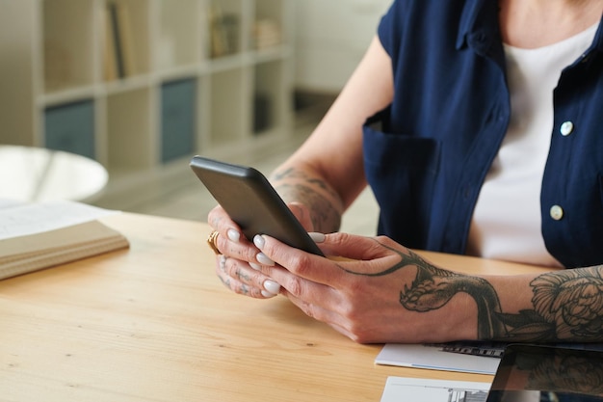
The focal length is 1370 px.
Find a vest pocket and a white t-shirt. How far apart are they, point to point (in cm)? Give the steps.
Vest pocket: pixel (402, 182), depth ≈ 148.1 cm
White t-shirt: pixel (523, 157), depth ≈ 139.3 cm
Gap in the image plane ≈ 11.9 cm
Depth gap = 148.1 - 139.3 = 8.8 cm
Distance = √(gap in the image plane² + depth gap²) = √(11.9² + 8.8²) = 14.8 cm
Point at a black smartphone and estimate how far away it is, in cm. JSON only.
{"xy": [251, 202], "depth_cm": 113.3}
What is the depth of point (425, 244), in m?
1.50
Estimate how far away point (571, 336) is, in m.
1.15
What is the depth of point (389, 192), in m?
1.49
